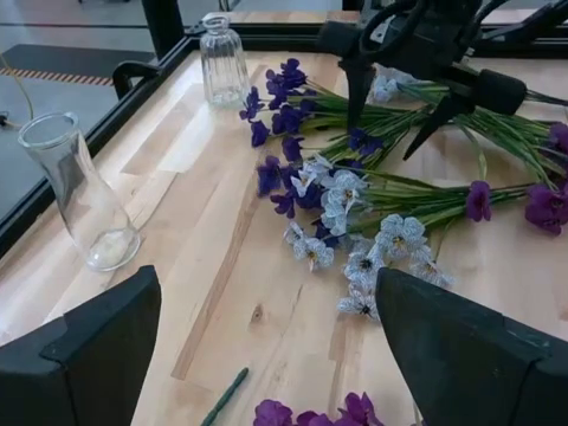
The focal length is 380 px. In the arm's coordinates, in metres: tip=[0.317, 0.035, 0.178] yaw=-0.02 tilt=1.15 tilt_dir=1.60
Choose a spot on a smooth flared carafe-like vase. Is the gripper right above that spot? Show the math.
Smooth flared carafe-like vase: pixel (78, 188)
Spot straight below the gripper: below the image
Gap right in the image ≈ -0.151 m
Gap up in the image ≈ 0.174 m
Image right, in the arm's axes = (cos(yaw), sin(yaw)) = (cos(-0.02), sin(-0.02)) = (1.000, -0.020)
Image up, in the arm's axes = (-sin(yaw), cos(yaw)) = (0.020, 1.000)
Move = gap right × image right + gap up × image up = -0.151 × (1.000, -0.020) + 0.174 × (0.020, 1.000) = (-0.148, 0.177) m
Target = tip + move = (0.317, 0.035) + (-0.148, 0.177) = (0.169, 0.212) m
Distance to move = √((-0.148)² + 0.177²) = 0.231 m
Lined up (within 0.02 m)? 0.231 ≥ 0.02, so no
